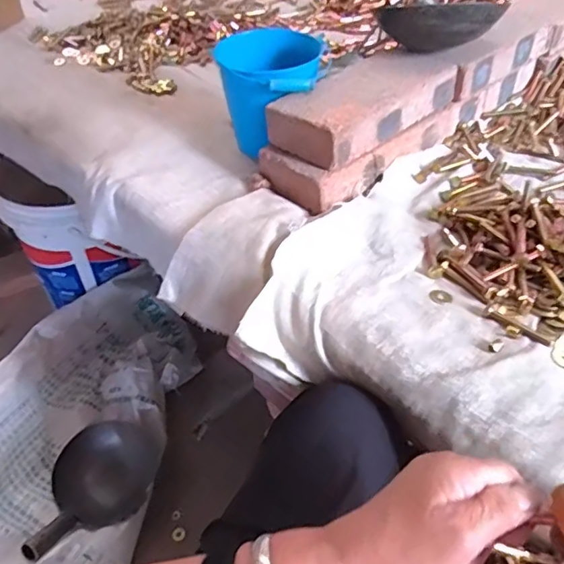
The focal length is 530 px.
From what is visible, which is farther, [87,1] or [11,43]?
[87,1]

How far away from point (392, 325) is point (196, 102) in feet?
1.687

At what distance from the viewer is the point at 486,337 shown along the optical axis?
0.488 m

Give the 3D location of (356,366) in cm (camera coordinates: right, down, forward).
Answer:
(6.9, 7.8, 49.2)

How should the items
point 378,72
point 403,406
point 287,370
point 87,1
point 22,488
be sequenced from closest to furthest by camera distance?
point 403,406, point 287,370, point 378,72, point 22,488, point 87,1

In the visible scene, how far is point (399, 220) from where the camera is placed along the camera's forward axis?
606 millimetres

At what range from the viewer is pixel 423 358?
1.558 feet

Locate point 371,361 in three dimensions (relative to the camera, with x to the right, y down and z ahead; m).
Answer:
(0.082, 0.073, 0.485)

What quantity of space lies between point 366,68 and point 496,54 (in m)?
0.184

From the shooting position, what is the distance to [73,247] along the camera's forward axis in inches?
40.95

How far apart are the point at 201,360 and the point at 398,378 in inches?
28.53

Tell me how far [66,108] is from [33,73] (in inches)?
6.04

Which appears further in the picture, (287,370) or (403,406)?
(287,370)

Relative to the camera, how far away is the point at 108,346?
1.148 meters

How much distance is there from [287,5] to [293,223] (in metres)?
0.760

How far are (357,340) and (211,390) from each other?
1.950 ft

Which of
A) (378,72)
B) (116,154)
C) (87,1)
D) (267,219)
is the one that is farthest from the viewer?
(87,1)

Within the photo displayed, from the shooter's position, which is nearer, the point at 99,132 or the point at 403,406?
the point at 403,406

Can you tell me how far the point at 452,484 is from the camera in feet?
0.958

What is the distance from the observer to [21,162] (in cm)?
86.2

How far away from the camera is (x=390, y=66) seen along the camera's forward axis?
665mm

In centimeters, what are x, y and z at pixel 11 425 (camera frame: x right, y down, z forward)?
(-45.2, 23.9, 89.1)

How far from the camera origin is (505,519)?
0.283m
